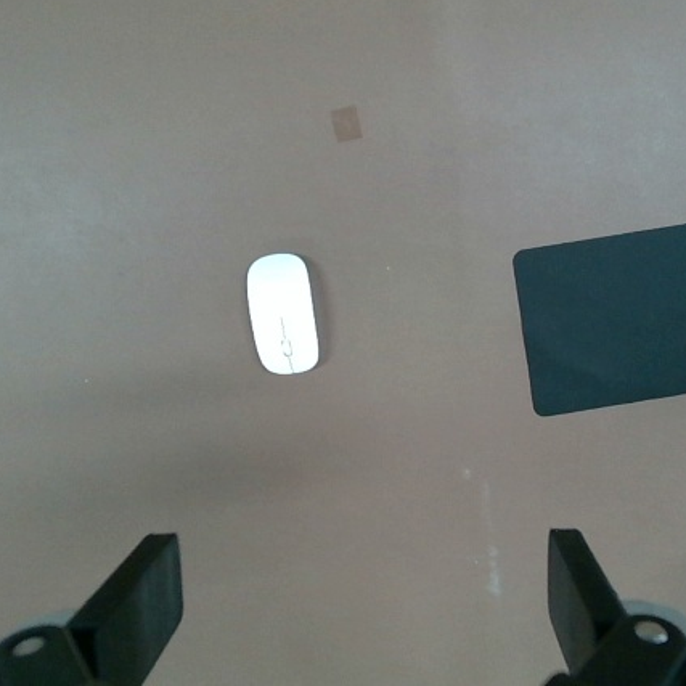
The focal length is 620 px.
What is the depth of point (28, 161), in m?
0.567
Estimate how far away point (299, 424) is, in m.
0.602
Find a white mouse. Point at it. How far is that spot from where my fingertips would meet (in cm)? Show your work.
Where the fingertips would meet: pixel (367, 542), depth ≈ 16.4 cm
White mouse: pixel (281, 312), depth ≈ 57.6 cm
Ahead = object depth - fingertip depth = 57.6 - 16.4 = 41.2 cm
Right of the fingertips ≈ -10.5 cm
Down from the fingertips ≈ -5.8 cm
Total distance = √(ahead² + right² + down²) = √(41.2² + (-10.5)² + (-5.8)²) = 42.9 cm
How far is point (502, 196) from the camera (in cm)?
57.6
